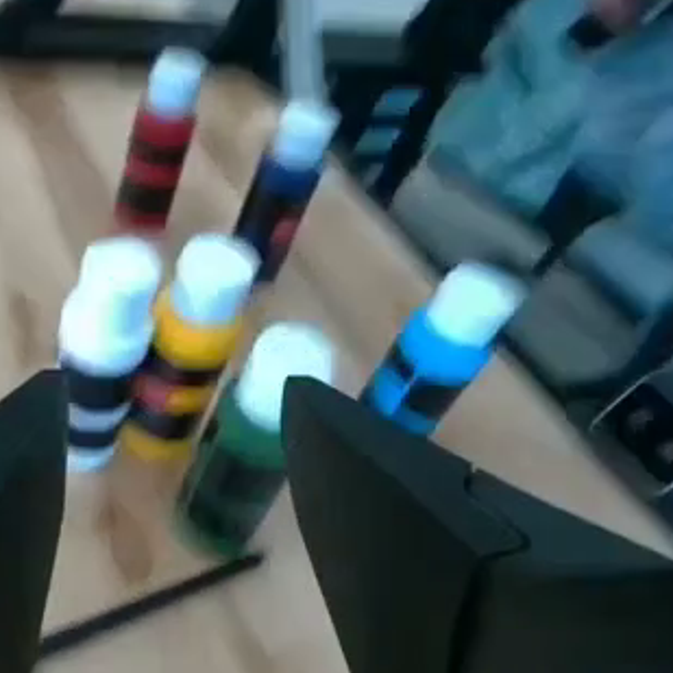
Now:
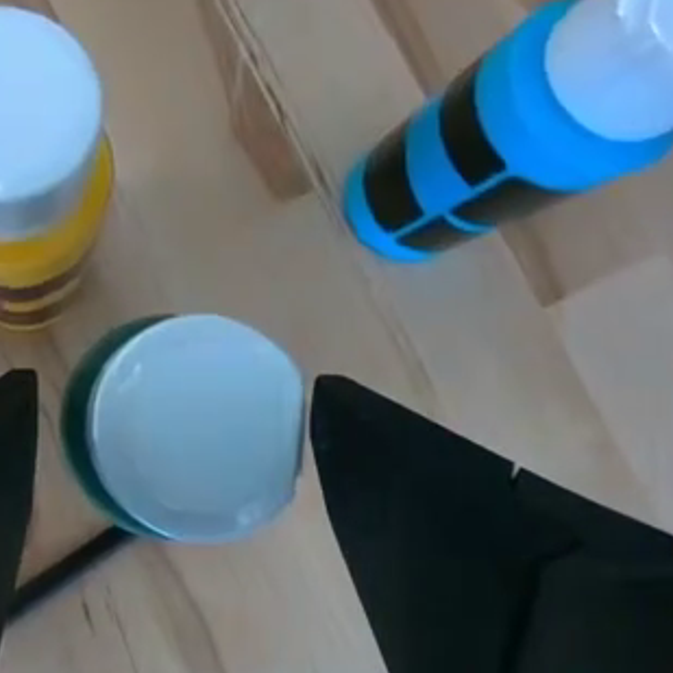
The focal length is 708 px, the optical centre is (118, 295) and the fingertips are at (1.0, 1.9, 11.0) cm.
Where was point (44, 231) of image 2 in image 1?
[219, 326]
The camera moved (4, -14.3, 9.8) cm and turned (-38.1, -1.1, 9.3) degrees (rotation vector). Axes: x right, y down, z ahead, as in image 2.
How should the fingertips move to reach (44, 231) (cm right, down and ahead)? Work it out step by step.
In image 1: (219, 326)
Lens distortion: small
Corrected for the turn = (219, 326) rotated by (38.1, 1.1, -9.3) degrees = (218, -235)
Disparity in y = -235 − 231 = -466 px
Pixels from centre = -235 − 295 = -530 px
Depth = (focal length × move down − pixels from centre × move ahead) ÷ disparity = (708 × (-14.3) − (-530) × 9.8) ÷ (-466) = (-10124.4 − (-5194)) ÷ (-466) = -4930.4 ÷ (-466) = 10.6 cm
Right of the camera = (x − centre x) × depth ÷ focal length = (44 − 118) × 10.6 ÷ 708 = -1.1 cm
Down from the camera = (y − centre y) × depth ÷ focal length = (231 − 295) × 10.6 ÷ 708 = -1.0 cm
Offset = (right, down, depth) − fingertips = (-1.1, -1.0, 10.6) − (1.0, 1.9, 11.0) = (-2.1, -2.9, -0.4) cm
Would the fingertips close on that exact spot? no
